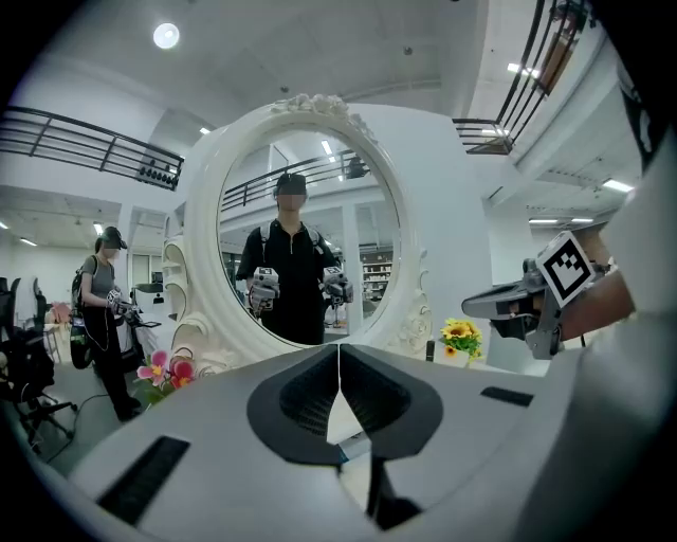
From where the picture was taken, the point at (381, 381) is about 7 centimeters away.
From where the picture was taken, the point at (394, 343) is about 39 centimeters away.
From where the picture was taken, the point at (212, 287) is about 21 centimeters away.
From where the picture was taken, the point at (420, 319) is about 43 centimeters away.
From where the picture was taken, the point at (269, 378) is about 6 centimeters away.
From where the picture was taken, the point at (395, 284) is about 43 centimeters away.
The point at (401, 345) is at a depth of 40 centimeters.
